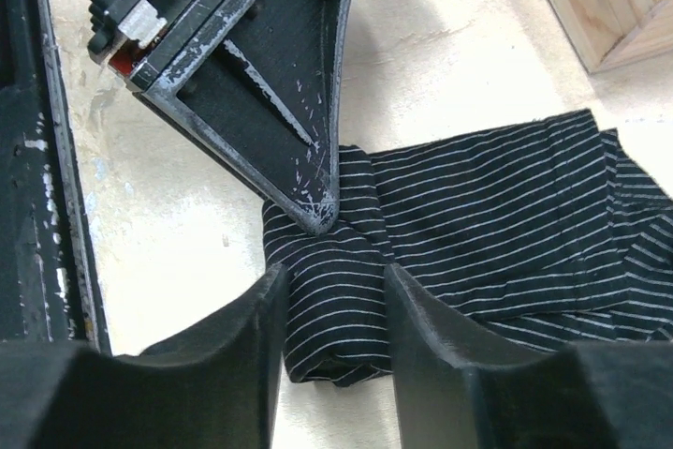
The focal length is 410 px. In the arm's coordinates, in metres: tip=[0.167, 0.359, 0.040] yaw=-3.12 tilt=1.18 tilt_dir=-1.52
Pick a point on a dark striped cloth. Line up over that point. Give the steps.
Dark striped cloth: pixel (516, 212)
Going straight down, the gripper lands at: (337, 273)
Error right in the image ≈ 0.076 m
Error up in the image ≈ 0.028 m
Image right, in the arm's axes = (cos(yaw), sin(yaw)) = (cos(-3.12), sin(-3.12)) = (-1.000, -0.022)
Image up, in the arm's axes = (-sin(yaw), cos(yaw)) = (0.022, -1.000)
Move = error right × image right + error up × image up = 0.076 × (-1.000, -0.022) + 0.028 × (0.022, -1.000) = (-0.075, -0.030) m
Goal = tip + move = (0.167, 0.359) + (-0.075, -0.030) = (0.092, 0.329) m
Length of the move = √((-0.075)² + (-0.030)²) = 0.081 m
Lined up before the move (within 0.02 m)? 0.081 ≥ 0.02, so no
